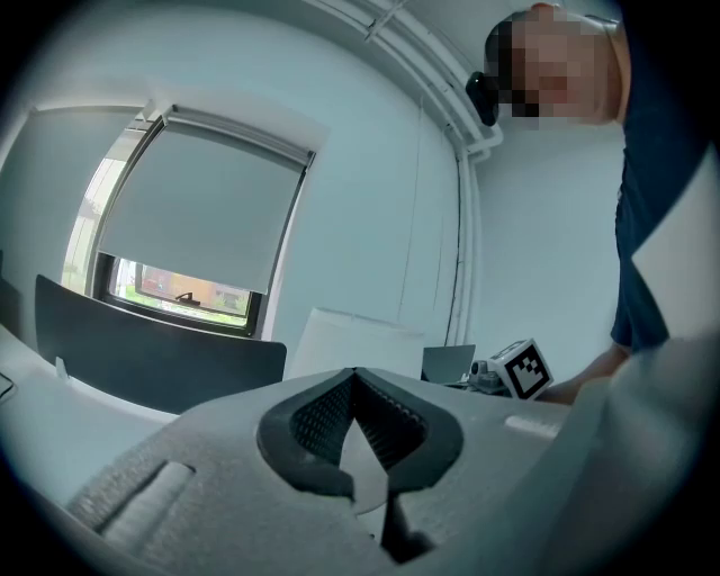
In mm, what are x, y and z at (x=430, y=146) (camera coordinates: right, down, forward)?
(491, -982, 942)

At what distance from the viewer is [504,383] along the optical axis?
141mm

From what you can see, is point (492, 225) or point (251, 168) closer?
point (251, 168)

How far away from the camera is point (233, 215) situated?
49.6cm

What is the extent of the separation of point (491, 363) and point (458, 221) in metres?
1.260

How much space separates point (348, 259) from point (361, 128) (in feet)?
2.047

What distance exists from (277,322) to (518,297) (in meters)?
1.407

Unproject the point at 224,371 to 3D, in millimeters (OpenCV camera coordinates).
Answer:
(-310, 196, 303)

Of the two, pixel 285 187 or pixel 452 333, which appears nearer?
pixel 285 187

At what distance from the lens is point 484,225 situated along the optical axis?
1179 mm

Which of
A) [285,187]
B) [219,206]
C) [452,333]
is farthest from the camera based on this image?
[452,333]

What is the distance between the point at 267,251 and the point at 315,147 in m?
0.499

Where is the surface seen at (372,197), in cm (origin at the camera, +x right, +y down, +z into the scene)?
(5.2, -36.6, 64.7)

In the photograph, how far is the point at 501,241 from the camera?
1065 millimetres

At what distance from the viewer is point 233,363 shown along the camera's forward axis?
0.316 metres

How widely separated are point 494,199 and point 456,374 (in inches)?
55.47

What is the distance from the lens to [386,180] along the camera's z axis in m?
0.693

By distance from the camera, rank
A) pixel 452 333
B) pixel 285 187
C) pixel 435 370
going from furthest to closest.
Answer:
pixel 452 333 > pixel 435 370 > pixel 285 187

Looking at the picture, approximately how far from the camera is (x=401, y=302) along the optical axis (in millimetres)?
763

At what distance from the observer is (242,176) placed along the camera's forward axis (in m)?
0.500

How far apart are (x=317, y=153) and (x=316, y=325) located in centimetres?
75.7

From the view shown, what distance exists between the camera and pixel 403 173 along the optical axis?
76.1cm

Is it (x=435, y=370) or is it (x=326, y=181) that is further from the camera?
(x=435, y=370)
